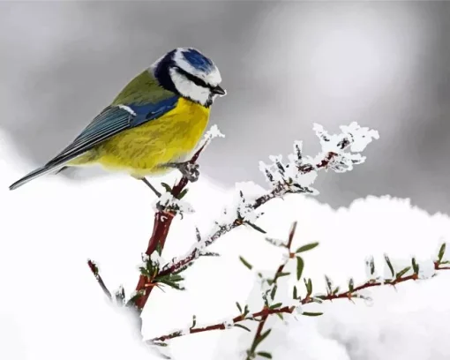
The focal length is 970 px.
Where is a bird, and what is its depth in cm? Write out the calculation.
Location: (148, 122)
Opposite edges: (11, 189), (219, 72)
Size in pixels = √((219 - 11)² + (189 - 72)²) = 239 px
True size ≈ 11.3 cm
Distance = focal length × true size / size in pixels = 970 × 11.3 / 239 = 45.9 cm
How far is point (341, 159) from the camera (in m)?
0.286
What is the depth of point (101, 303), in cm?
30.1
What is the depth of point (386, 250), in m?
0.375
